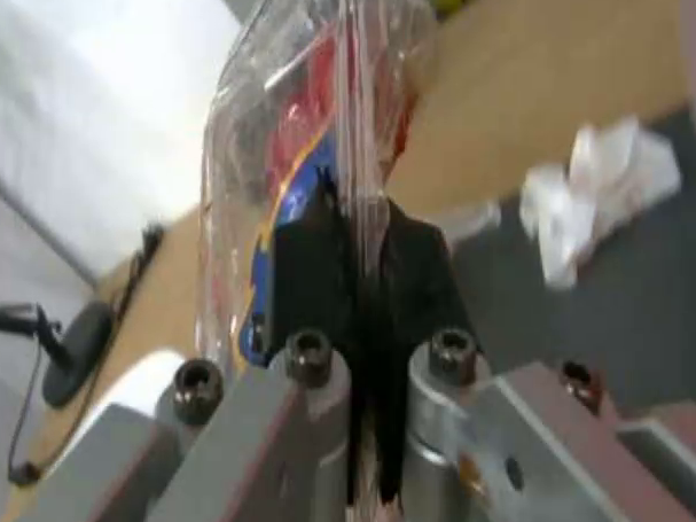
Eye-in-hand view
Is the spot at pixel (514,313) less than 0.5 m out from the lens?
Yes

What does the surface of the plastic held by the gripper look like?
It is clear and shiny, with creases and folds running along it.

How much distance separates the camera from the spot at pixel (103,334) in metres? Round it. Leave out the unit.
0.84

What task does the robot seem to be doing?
Picking up a plastic wrapper

Which is the closer of the two, the spot at pixel (317,67) or the spot at pixel (675,106)?
spot at pixel (317,67)

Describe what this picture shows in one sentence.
A gripper with black fingertips holds a clear plastic wrapper with red and blue printing above a tan surface, with a crumpled white tissue on a dark area to the right.

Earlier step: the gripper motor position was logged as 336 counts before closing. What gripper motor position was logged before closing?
The logged gripper motor position was 336 counts.

how far past the crumpled tissue at (599,191) is the spot at pixel (528,32), depth-wise
Give it in metres. Round it. Leave out the unit.
0.17

